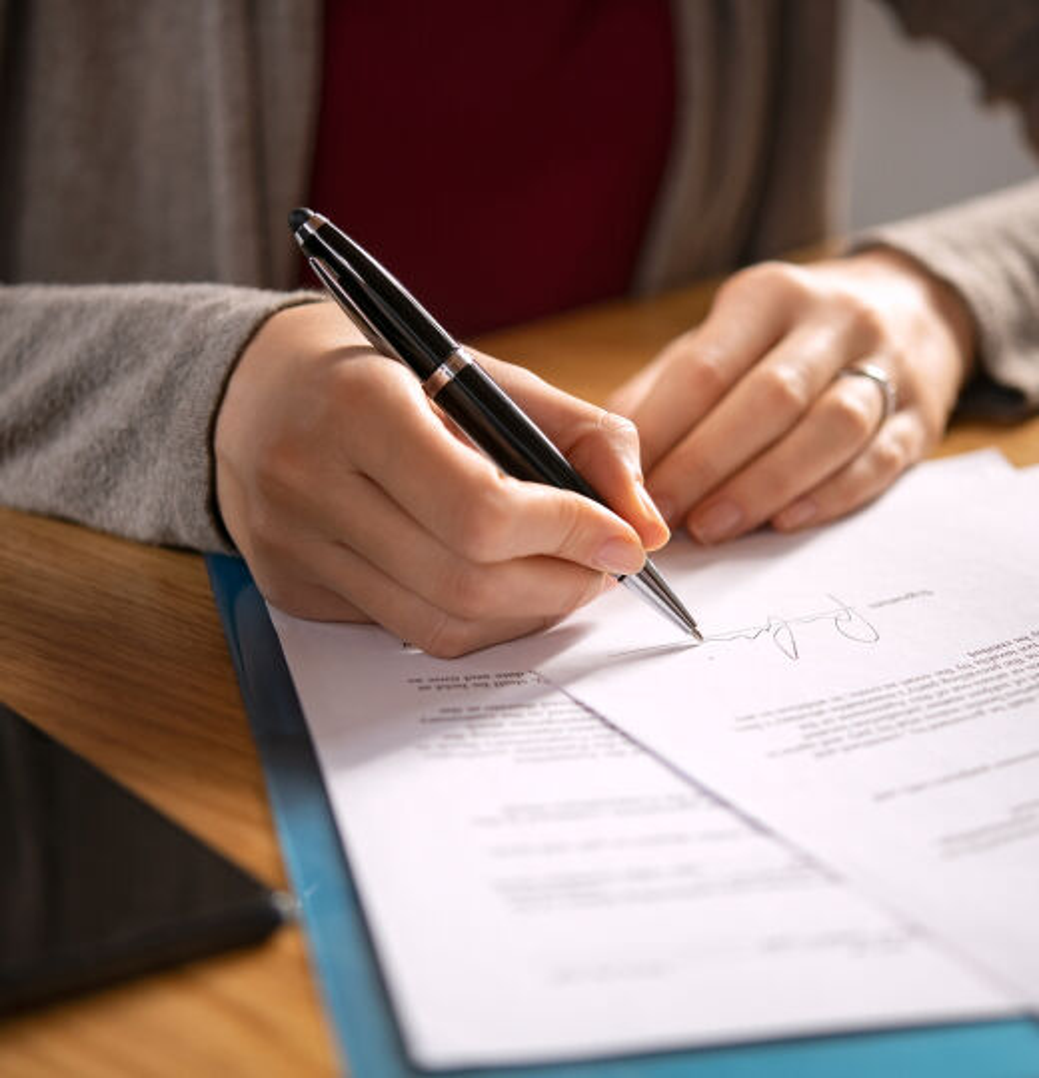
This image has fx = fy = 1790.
Q: What's the physical length of the black ballpoint pen at <452, 378>, in centimetres? Just the number.
A: 13.4
Q: What's the camera's distance to the black ballpoint pen at <452, 378>, in centimetres? Just the number.
A: 40.6
Q: Give an estimate of the distance between the black ballpoint pen at <452, 378> and the pen clip at <350, 306>. Give it in centimetres. Just the number.
A: 3.0
